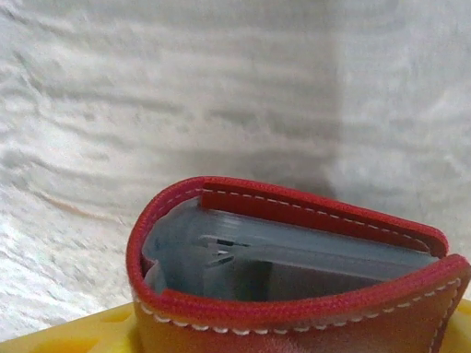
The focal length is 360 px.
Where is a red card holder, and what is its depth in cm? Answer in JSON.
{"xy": [364, 342], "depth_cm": 6.0}
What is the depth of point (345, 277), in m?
0.080
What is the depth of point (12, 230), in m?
0.124
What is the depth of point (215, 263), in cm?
8.0
